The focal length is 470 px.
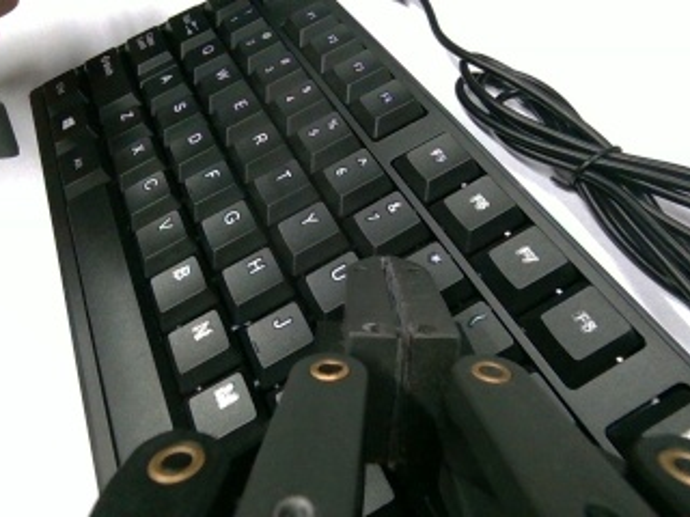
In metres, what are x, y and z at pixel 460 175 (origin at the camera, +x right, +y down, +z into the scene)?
(0.031, -0.023, 0.128)

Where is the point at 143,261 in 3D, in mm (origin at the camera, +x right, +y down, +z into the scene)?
(-59, 1, 135)

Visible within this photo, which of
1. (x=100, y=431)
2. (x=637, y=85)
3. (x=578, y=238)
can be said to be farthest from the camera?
(x=637, y=85)

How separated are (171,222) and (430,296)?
3.58 inches

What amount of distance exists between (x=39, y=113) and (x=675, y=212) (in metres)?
0.227

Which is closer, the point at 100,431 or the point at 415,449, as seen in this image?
the point at 415,449

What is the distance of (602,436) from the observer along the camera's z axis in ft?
0.305

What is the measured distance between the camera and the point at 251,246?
12.9cm

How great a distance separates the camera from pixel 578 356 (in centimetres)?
9.8

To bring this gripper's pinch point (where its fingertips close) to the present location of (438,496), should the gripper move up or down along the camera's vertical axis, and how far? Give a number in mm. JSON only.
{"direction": "down", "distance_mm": 33}

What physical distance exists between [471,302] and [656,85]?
0.114 m

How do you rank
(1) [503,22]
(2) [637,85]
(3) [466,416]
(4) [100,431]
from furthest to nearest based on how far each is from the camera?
(1) [503,22]
(2) [637,85]
(4) [100,431]
(3) [466,416]

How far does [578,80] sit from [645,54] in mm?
26

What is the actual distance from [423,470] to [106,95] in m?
0.174

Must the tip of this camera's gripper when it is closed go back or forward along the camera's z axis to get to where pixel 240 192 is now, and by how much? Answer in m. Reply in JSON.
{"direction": "forward", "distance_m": 0.027}

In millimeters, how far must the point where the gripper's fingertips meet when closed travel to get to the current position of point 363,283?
30

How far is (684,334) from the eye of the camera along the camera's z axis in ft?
0.383

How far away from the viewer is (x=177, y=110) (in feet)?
0.538

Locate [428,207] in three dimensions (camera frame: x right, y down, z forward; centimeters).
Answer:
(2.3, -1.4, 12.9)

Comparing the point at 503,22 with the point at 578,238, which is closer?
the point at 578,238

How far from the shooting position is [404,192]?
0.131m

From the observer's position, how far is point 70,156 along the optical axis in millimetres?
164

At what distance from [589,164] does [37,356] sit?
175 mm

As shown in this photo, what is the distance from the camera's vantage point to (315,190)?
135 mm

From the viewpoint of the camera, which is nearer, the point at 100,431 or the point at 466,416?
the point at 466,416

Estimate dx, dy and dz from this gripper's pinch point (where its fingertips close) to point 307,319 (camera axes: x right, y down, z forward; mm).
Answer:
(-16, 9, 4)

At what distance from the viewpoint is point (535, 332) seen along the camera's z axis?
104 millimetres
